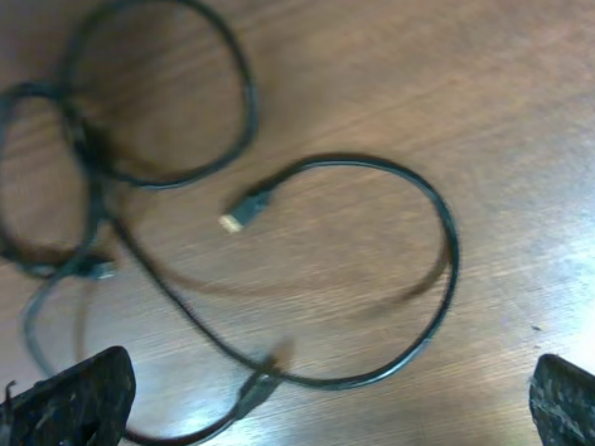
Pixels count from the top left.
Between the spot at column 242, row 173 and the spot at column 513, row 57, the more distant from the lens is the spot at column 242, row 173.
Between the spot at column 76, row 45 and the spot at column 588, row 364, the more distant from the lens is the spot at column 76, row 45.
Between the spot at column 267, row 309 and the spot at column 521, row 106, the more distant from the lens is the spot at column 267, row 309.
